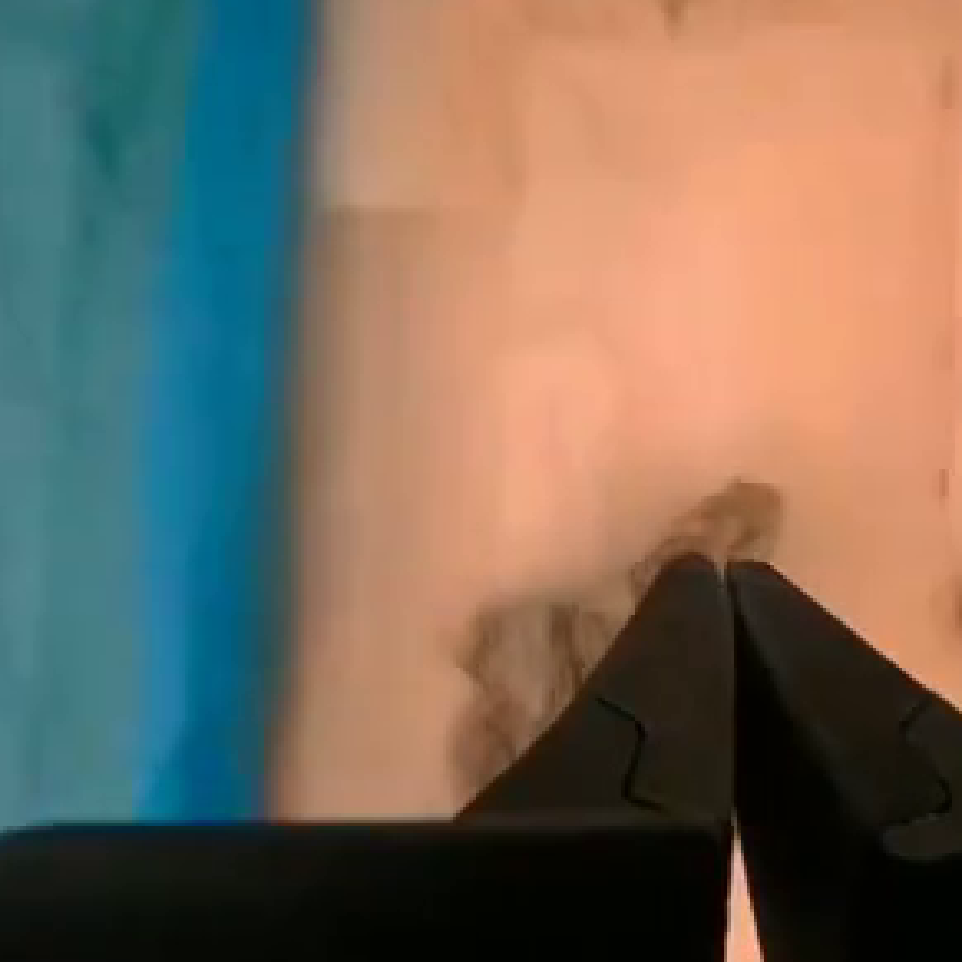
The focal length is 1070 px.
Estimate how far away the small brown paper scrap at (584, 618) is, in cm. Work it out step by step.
Physical size ≈ 7.1 cm
Opposite edges: (468, 712), (751, 484)
Size in the image = √((751 - 468)² + (712 - 484)²) = 363 px
Distance from the camera = focal length × physical size / size in the image = 1070 × 7.1 / 363 = 20.9 cm
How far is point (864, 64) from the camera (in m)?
0.214
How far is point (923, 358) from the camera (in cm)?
20.8
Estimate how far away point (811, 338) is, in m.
0.210
